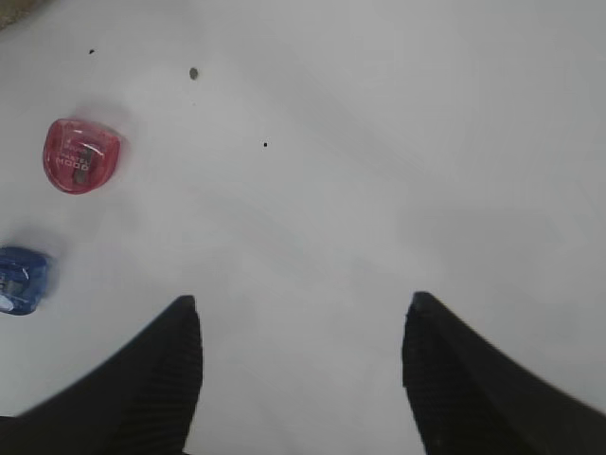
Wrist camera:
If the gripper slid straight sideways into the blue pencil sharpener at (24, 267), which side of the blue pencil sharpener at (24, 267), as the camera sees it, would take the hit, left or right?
right
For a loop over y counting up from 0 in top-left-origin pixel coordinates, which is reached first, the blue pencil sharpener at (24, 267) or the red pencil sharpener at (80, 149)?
the red pencil sharpener
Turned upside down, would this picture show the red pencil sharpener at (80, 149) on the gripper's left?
no
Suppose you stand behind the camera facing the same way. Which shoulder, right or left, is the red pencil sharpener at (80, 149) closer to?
left
